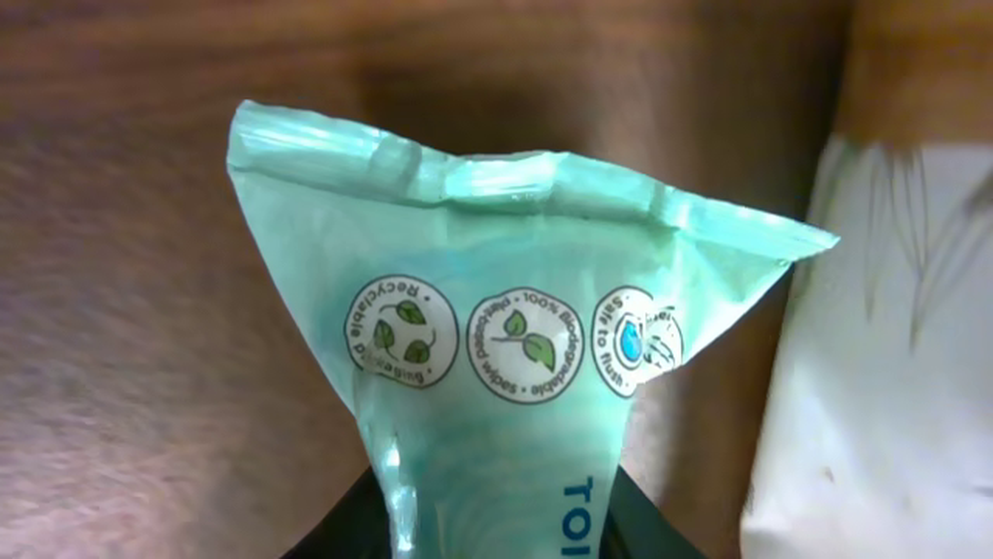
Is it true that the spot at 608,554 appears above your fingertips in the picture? no
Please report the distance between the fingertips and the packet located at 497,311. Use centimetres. 3.9cm
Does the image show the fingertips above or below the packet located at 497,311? below
